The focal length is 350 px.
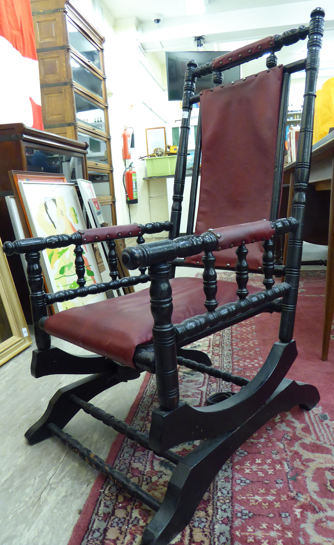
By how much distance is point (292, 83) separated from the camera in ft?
31.5

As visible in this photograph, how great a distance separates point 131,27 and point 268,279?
6085mm

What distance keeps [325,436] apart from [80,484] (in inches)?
25.2

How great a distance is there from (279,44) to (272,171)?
1.20 ft

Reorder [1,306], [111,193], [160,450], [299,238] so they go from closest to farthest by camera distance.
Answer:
[160,450]
[299,238]
[1,306]
[111,193]

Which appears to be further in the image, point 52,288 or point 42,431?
point 52,288

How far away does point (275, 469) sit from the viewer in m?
0.83

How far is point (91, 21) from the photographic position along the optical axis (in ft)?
13.3

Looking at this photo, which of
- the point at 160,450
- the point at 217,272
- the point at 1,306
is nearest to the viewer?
the point at 160,450

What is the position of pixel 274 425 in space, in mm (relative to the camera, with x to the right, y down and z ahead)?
(305, 435, 1000)

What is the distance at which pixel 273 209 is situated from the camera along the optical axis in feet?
3.39

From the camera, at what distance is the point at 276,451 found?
895 mm

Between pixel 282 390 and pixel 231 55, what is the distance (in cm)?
102

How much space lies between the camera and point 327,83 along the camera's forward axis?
8.11 feet

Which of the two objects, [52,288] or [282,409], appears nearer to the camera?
[282,409]

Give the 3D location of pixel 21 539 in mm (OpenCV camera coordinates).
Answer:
(-289, 532, 701)

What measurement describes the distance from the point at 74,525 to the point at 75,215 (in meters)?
1.79

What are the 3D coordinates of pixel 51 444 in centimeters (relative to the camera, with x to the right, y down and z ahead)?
(-33, 49, 100)

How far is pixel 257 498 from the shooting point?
0.75 meters

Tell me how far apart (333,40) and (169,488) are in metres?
9.17

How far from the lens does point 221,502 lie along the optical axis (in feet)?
2.45

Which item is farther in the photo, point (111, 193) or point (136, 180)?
point (136, 180)

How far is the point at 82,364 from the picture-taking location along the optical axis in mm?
1043
